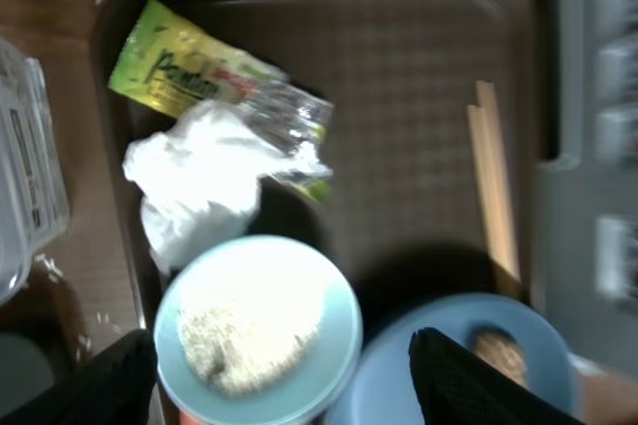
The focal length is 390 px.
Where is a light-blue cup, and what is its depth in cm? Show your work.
Location: (273, 260)
Edge pixels: (155, 330), (362, 330)
Size in the image = 362 - 155 = 207 px
True size ≈ 12.1 cm
Depth = focal length * true size / size in the image = 390 * 12.1 / 207 = 22.8 cm
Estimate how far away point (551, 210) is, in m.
0.29
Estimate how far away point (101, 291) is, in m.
0.25
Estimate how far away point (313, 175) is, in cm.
26.2
